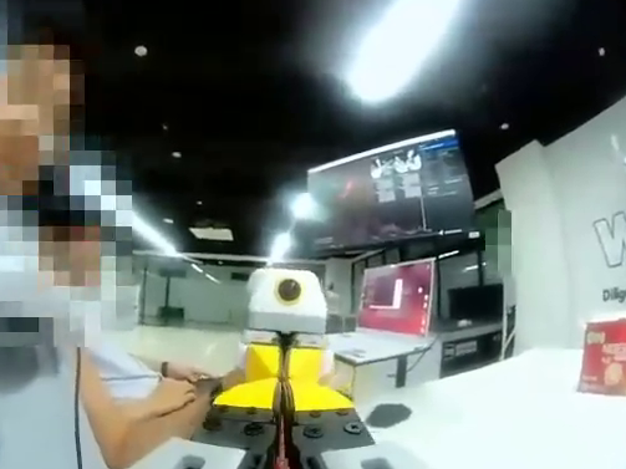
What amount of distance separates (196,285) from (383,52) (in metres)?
4.649

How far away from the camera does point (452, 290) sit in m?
3.753

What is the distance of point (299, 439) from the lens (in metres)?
0.061

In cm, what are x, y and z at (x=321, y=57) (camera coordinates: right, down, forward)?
(10.7, -137.5, 170.6)

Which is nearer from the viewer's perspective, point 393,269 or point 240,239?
point 393,269

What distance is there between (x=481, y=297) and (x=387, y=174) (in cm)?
326.5

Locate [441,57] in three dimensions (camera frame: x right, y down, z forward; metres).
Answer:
(1.031, -1.382, 1.521)

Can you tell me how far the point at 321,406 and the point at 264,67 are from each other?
7.388ft

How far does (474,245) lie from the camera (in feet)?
11.798

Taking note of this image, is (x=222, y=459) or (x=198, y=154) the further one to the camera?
(x=198, y=154)

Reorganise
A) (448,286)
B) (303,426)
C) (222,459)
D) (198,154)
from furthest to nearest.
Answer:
(448,286) > (198,154) > (303,426) > (222,459)

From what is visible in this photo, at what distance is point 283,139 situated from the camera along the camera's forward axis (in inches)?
105.99

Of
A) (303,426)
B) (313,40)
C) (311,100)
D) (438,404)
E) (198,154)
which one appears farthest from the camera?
(198,154)

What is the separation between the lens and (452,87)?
178.8 centimetres

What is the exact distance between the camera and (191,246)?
185.92 inches

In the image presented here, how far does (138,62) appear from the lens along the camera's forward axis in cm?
148.3

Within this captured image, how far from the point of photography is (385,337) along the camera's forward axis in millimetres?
749

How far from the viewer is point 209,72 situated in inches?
69.77

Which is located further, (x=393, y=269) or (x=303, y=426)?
(x=393, y=269)

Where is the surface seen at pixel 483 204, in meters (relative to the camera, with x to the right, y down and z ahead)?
(2.624, -0.504, 3.405)

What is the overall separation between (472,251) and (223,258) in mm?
4411

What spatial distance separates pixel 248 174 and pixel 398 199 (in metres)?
2.822

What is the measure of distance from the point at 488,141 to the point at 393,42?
1684 millimetres
